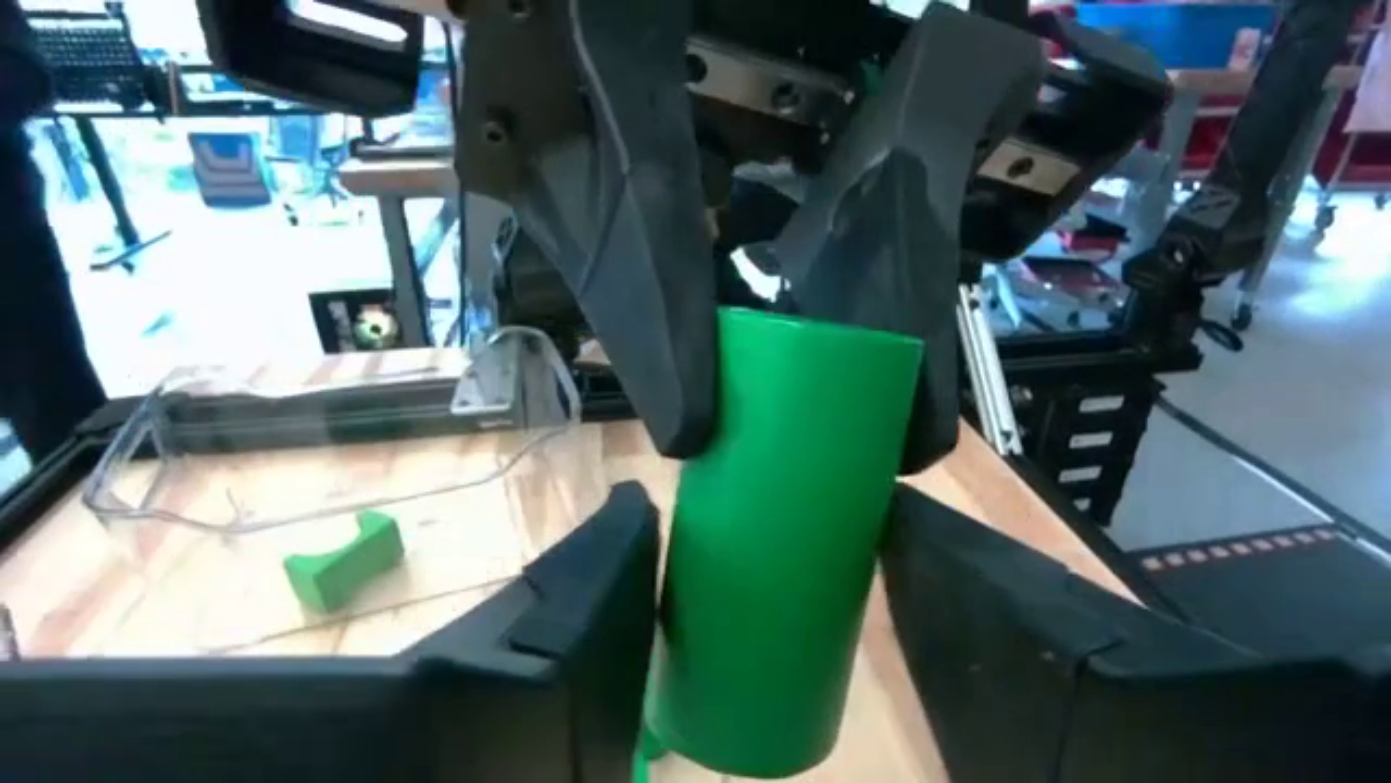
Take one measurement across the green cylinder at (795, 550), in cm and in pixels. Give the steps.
True size: about 2.7 cm
Opposite edges: (674, 523), (871, 567)
Size in pixels = sqrt((871 - 674)^2 + (567 - 523)^2) = 202 px
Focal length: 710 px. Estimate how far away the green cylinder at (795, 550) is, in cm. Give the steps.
Depth = focal length * true size / size in pixels = 710 * 2.7 / 202 = 9.5 cm
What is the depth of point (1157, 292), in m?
0.654
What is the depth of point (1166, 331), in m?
0.662
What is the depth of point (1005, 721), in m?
0.070
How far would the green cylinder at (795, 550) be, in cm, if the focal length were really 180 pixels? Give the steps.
Depth = focal length * true size / size in pixels = 180 * 2.7 / 202 = 2.4 cm
